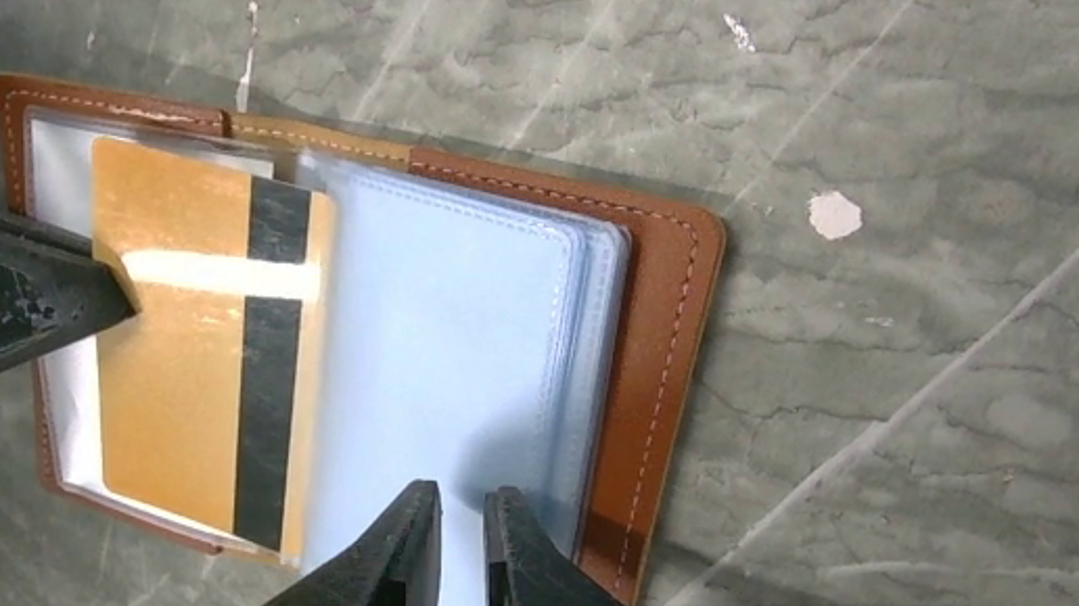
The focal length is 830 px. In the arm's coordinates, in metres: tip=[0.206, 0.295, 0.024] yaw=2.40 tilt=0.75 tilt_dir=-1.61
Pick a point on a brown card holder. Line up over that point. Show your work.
Brown card holder: at (676, 235)
Going straight down, the gripper lands at: (492, 483)
Gap right in the image ≈ 0.028 m
Gap up in the image ≈ 0.048 m
Image right, in the arm's axes = (cos(yaw), sin(yaw)) = (cos(2.40), sin(2.40)) = (-0.737, 0.675)
Image up, in the arm's axes = (-sin(yaw), cos(yaw)) = (-0.675, -0.737)
Move = gap right · image right + gap up · image up = 0.028 · (-0.737, 0.675) + 0.048 · (-0.675, -0.737) = (-0.053, -0.016) m
New position = tip + move = (0.206, 0.295) + (-0.053, -0.016) = (0.153, 0.279) m
Distance to move = √((-0.053)² + (-0.016)²) = 0.055 m
Already lined up (within 0.02 m)? 0.055 ≥ 0.02, so no
